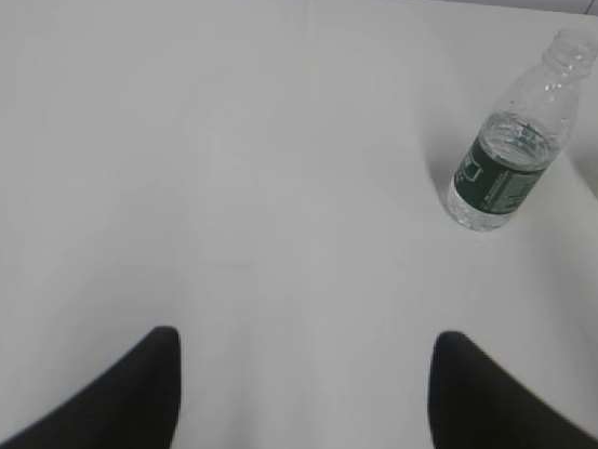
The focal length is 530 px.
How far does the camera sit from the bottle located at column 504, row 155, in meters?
0.371 meters
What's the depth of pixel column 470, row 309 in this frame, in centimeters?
38.6 centimeters
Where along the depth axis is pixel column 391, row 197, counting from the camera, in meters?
0.445 meters
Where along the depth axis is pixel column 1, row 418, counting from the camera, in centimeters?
30.8 centimeters
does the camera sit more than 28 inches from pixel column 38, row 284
nope
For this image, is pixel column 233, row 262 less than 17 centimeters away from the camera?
nope
